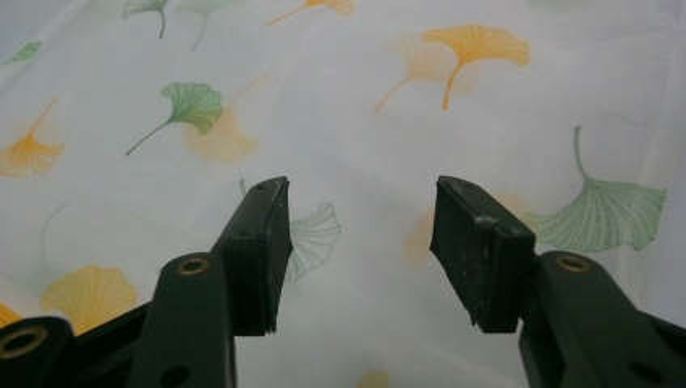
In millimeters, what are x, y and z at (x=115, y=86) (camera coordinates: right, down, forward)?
(-149, -70, 229)

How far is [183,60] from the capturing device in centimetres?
22.9

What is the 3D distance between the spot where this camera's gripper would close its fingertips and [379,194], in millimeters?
50

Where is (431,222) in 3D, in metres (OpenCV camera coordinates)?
(0.038, 0.012, 0.152)

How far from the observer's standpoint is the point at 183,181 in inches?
7.26

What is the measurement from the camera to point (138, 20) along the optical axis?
25.9 centimetres

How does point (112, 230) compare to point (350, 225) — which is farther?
point (112, 230)

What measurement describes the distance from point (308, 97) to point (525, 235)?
0.490 feet

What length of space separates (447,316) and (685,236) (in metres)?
0.094

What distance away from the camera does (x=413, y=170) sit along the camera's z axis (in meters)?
0.164

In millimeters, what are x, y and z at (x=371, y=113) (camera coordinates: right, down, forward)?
(15, -41, 183)

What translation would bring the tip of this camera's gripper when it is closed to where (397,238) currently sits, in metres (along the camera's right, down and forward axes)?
(0.015, 0.013, 0.039)

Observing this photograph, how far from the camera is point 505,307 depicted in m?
0.075

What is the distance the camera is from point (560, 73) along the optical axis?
172 mm

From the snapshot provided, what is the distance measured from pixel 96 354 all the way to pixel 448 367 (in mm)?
110

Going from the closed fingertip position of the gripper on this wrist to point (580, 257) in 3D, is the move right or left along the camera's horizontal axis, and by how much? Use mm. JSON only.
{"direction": "right", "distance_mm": 39}

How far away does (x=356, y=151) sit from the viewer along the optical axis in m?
0.175

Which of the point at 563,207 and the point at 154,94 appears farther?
the point at 154,94

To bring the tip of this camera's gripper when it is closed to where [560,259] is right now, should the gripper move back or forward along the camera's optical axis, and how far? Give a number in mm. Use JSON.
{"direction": "back", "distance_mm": 42}

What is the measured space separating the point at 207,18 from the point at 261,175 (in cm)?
14.2

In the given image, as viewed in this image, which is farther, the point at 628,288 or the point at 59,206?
the point at 59,206

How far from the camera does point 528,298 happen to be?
72 millimetres

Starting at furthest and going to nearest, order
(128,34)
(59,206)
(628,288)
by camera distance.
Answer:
(128,34) → (59,206) → (628,288)

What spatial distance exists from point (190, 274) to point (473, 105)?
153 millimetres

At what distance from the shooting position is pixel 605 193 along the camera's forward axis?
0.468 ft

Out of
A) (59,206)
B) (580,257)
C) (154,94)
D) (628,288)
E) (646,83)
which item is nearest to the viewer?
(580,257)

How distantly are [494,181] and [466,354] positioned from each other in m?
0.073
